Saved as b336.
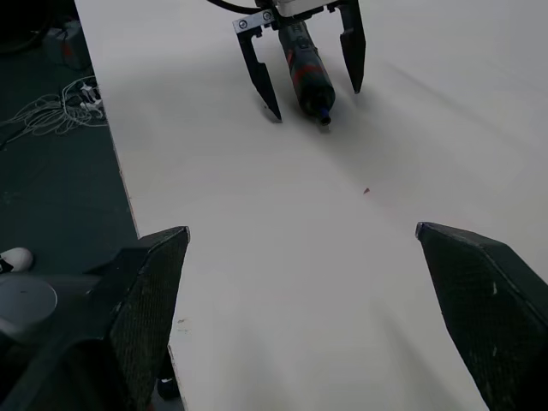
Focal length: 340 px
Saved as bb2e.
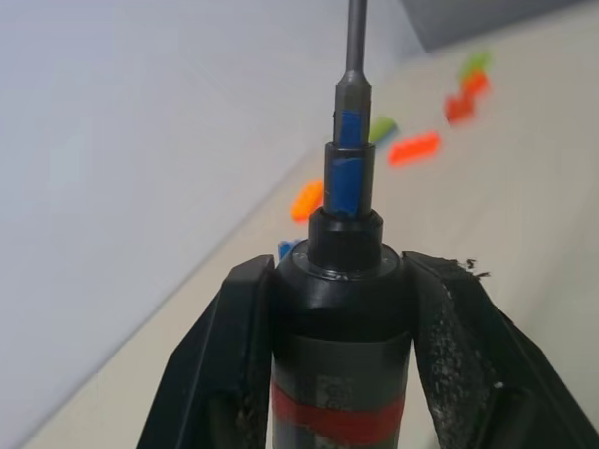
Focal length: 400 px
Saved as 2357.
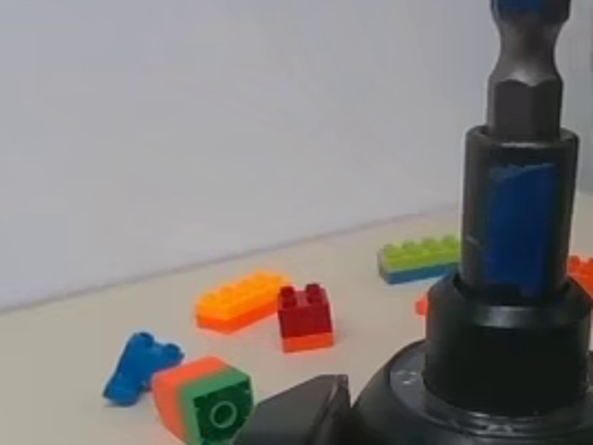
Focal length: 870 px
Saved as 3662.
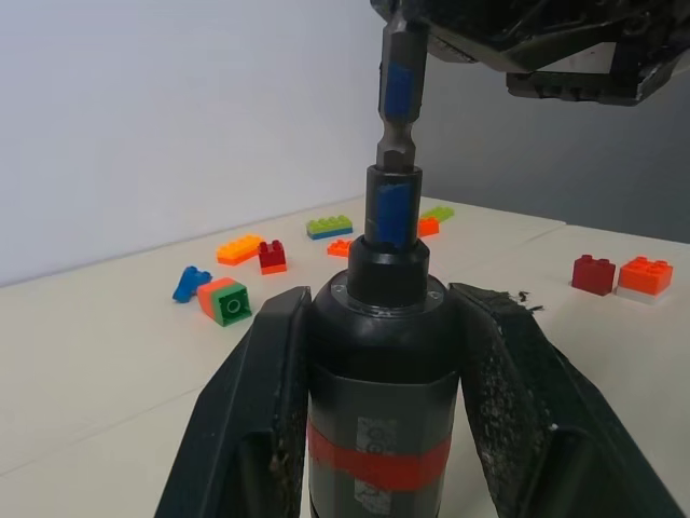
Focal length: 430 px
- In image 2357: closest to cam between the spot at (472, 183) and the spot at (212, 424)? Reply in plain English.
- The spot at (472, 183) is closest.
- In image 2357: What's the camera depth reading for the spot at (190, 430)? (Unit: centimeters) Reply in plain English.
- Close to 41.1 cm.
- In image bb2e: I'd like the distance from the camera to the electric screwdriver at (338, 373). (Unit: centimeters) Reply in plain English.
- The electric screwdriver at (338, 373) sits about 8.3 cm away.
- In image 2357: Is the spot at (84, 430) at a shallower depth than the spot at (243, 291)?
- yes
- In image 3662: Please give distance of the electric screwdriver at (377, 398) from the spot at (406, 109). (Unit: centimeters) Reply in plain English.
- They're about 5.3 cm apart.
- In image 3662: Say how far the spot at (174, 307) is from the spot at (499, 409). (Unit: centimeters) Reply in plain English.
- Around 43.8 cm, point to point.
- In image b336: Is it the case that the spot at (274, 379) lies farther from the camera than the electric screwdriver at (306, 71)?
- no
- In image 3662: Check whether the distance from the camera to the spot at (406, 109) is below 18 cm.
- yes
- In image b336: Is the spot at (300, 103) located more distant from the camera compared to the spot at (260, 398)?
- yes
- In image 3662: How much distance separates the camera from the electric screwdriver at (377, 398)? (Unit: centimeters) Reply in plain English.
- Roughly 8.1 cm from the viewpoint.
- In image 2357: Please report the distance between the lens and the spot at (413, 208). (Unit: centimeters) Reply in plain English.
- It's about 82.3 cm away.
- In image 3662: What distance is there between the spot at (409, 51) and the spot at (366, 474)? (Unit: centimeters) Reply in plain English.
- My estimate is 8.0 cm.
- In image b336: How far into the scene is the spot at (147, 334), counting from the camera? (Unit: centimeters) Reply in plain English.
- About 7.0 cm from the camera.
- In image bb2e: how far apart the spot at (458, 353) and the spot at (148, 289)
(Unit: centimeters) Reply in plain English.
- Looks like 60.7 cm.
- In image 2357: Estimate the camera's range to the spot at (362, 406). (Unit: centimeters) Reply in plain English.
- Around 8.8 cm.
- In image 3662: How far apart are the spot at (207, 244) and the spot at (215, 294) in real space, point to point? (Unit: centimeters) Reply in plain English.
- Close to 26.6 cm.
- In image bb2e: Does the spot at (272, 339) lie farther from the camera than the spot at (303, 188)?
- no
